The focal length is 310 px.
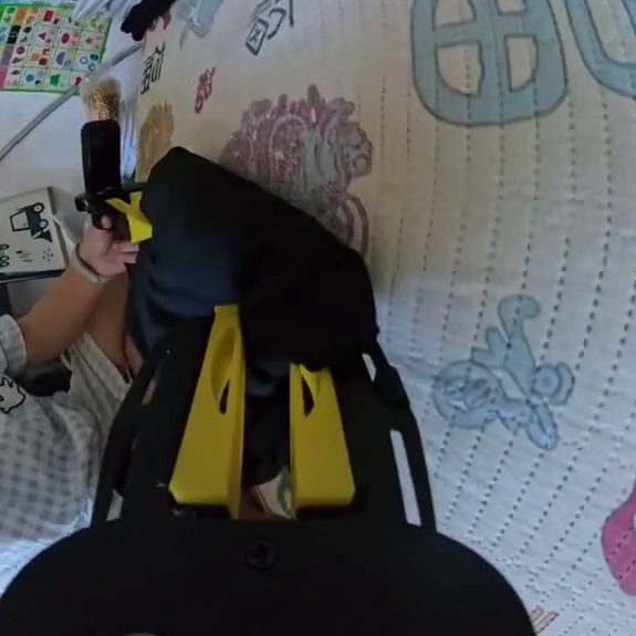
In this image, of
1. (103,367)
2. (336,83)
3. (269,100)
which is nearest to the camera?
(336,83)

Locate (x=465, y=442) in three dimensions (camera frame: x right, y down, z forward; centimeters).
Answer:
(6.0, 4.9, 11.3)

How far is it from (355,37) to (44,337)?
0.531 m

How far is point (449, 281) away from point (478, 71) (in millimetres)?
80

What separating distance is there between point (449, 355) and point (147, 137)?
44.3cm

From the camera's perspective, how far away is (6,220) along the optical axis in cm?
74.4

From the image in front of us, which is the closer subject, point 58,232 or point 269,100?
point 269,100

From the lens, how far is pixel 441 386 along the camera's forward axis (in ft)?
0.390

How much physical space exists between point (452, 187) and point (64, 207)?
1.412 meters

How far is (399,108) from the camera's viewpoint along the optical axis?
0.364 ft

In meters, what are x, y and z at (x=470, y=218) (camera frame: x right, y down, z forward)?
(0.056, -0.035, 0.103)

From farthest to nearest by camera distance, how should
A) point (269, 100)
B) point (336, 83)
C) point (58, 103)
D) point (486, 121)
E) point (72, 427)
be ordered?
point (58, 103), point (72, 427), point (269, 100), point (336, 83), point (486, 121)

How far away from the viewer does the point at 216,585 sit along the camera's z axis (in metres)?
0.037

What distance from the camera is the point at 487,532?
0.343 ft

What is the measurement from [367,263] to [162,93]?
367 mm

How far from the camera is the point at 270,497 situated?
218mm

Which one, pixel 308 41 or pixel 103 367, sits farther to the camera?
pixel 103 367

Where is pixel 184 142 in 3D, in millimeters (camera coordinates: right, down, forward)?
(-127, -176, 258)

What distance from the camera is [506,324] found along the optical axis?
0.099 metres

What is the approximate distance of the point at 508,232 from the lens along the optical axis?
0.309ft

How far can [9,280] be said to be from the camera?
631 millimetres

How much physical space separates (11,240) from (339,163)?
51.11 inches

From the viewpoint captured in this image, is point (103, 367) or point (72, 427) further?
point (103, 367)
